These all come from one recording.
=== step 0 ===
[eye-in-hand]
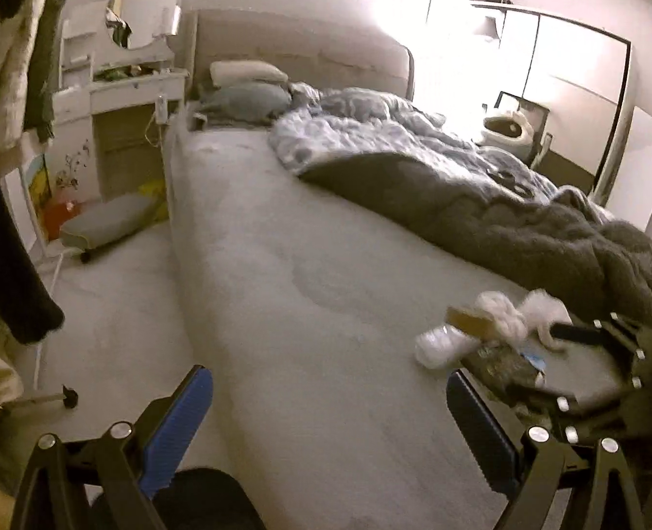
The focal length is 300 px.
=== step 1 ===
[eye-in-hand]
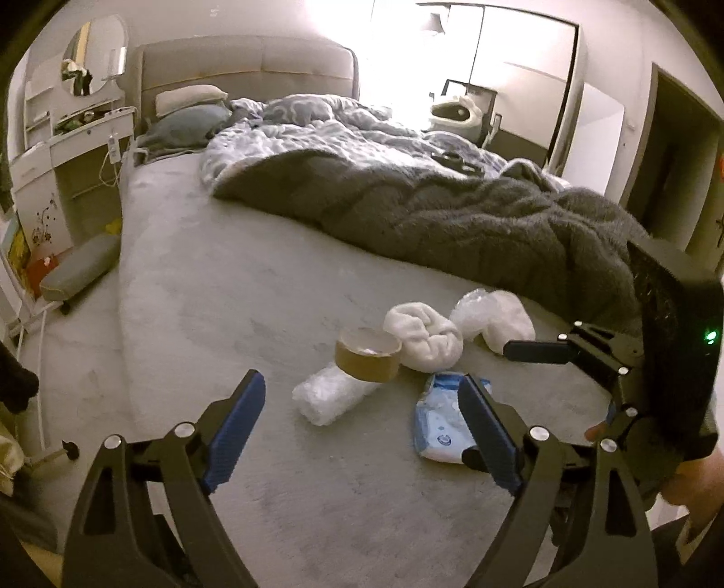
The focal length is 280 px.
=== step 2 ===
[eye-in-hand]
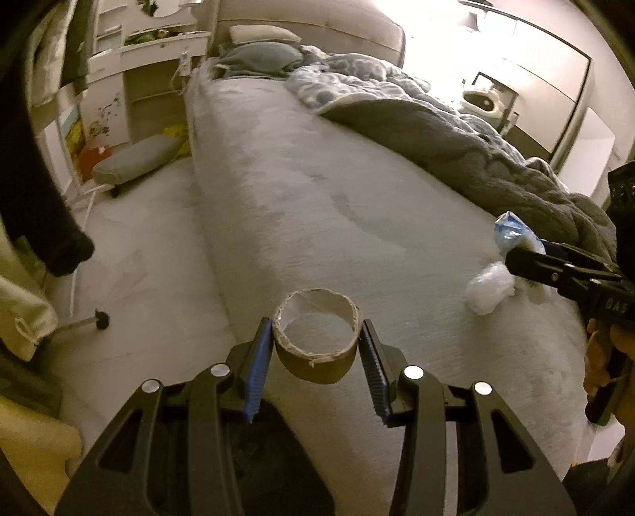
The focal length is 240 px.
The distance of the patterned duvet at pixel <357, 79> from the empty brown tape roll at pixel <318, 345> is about 111.5 cm.
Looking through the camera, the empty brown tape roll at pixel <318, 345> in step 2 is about 17.8 cm away.
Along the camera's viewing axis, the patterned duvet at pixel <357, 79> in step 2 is 84.7 cm out.
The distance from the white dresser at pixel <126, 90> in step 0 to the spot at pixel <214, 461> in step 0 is 147.5 cm.
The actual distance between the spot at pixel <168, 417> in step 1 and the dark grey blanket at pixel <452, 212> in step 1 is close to 38.8 cm.
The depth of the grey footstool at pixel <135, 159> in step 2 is 80.7 cm.
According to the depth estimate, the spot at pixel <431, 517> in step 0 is 13.6 cm from the camera.
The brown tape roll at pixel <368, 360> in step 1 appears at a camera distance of 16.9 cm.
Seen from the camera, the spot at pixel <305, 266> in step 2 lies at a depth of 21.2 cm.
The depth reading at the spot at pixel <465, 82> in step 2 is 136.2 cm.
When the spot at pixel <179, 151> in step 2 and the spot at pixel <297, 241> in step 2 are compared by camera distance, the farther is the spot at pixel <179, 151> in step 2.
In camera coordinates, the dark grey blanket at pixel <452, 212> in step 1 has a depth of 34.6 cm.
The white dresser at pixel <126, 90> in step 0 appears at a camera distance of 96.7 cm.
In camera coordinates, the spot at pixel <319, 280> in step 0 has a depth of 32.9 cm.
